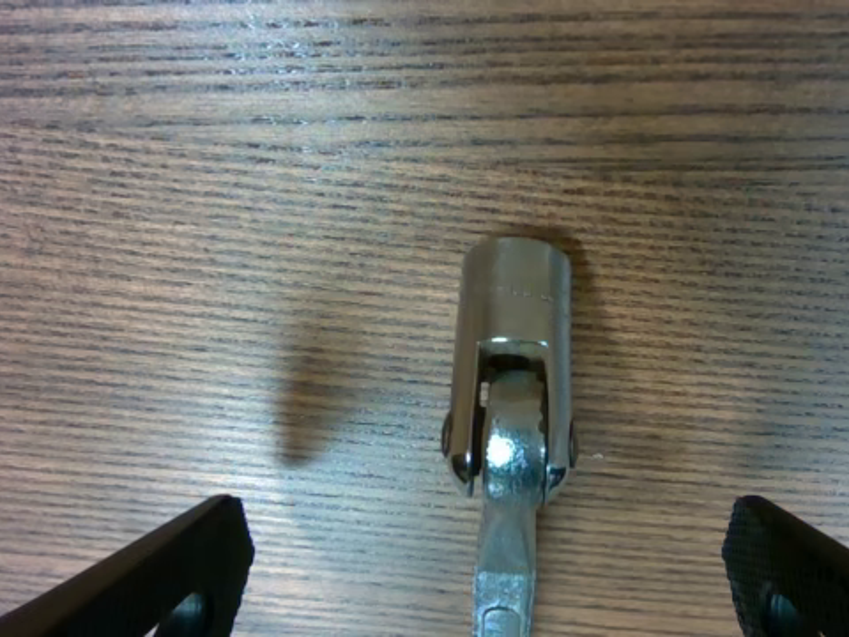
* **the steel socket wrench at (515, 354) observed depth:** 0.07 m
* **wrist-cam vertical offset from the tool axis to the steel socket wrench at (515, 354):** up: 0.04 m
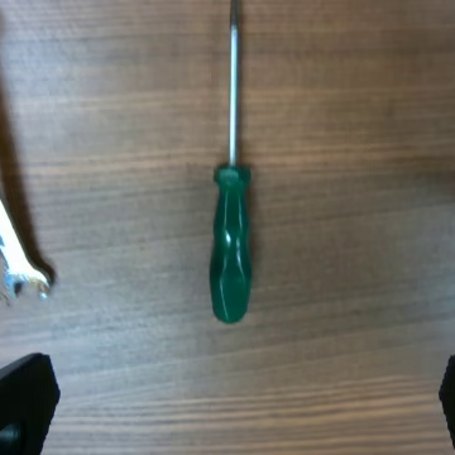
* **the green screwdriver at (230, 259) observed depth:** 0.18 m
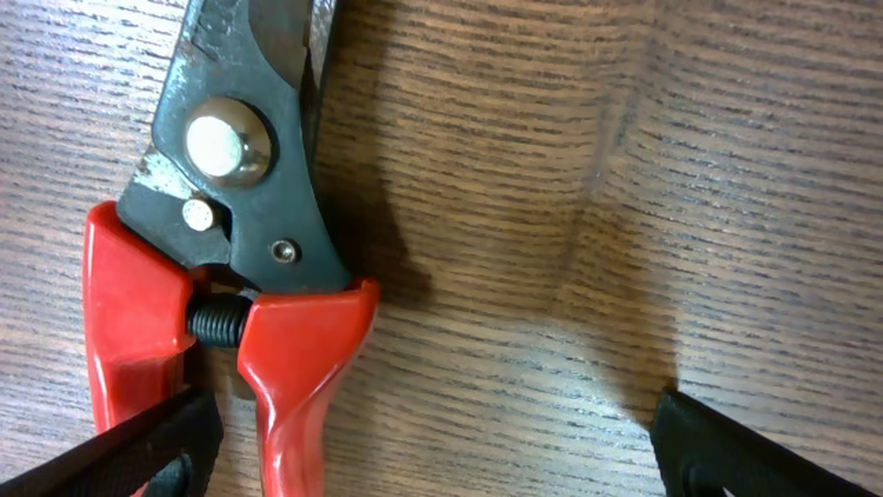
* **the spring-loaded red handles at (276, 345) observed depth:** 0.08 m
